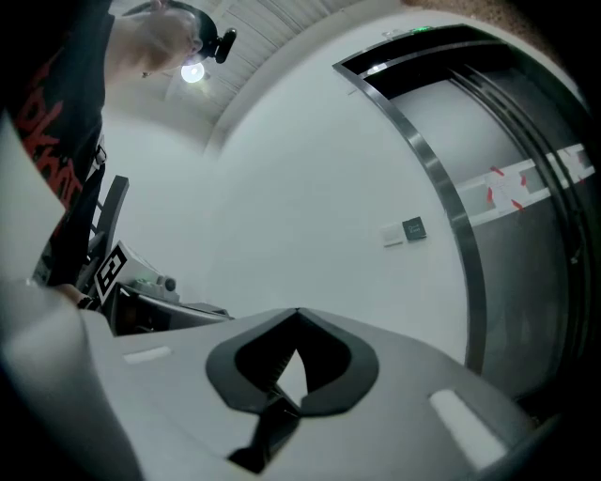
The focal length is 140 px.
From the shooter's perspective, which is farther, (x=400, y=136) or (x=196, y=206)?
(x=196, y=206)

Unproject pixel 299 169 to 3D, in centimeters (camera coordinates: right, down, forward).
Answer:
(-1.5, -50.8, 97.5)

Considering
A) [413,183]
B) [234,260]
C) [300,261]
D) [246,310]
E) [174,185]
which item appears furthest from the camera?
[174,185]

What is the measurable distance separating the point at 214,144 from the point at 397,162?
285.8 centimetres

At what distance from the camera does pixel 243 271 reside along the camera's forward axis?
1.201 m

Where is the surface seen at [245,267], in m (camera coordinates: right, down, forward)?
(-0.490, 0.250, 1.190)

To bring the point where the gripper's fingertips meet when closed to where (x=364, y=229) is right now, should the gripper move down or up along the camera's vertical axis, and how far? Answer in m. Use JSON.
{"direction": "up", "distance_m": 0.099}

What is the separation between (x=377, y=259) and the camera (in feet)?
2.004

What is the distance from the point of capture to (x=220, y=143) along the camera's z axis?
2.129m

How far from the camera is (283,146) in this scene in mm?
1135

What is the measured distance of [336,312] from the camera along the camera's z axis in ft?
2.231

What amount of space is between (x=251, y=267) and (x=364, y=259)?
89.2 cm

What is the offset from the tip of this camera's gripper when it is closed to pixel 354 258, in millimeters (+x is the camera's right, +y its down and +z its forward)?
(271, 45, 567)

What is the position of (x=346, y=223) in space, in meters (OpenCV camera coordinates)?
(0.241, -0.083, 0.722)

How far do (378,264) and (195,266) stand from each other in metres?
2.167

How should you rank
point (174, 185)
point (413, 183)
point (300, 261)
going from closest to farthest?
1. point (413, 183)
2. point (300, 261)
3. point (174, 185)

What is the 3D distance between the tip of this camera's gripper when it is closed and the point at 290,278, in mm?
805

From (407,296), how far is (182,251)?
2.366m

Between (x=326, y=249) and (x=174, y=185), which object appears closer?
(x=326, y=249)

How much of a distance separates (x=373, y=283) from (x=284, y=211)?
28.62 inches

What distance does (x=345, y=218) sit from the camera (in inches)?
28.79

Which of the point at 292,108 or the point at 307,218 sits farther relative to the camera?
the point at 292,108

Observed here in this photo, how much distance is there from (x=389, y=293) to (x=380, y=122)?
38.05 inches

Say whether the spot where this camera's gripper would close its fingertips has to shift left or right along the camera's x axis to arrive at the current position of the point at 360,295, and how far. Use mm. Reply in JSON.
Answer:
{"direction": "right", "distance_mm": 291}

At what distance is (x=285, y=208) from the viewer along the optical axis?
1003 millimetres

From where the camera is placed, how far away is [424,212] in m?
0.504

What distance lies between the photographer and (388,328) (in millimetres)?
520
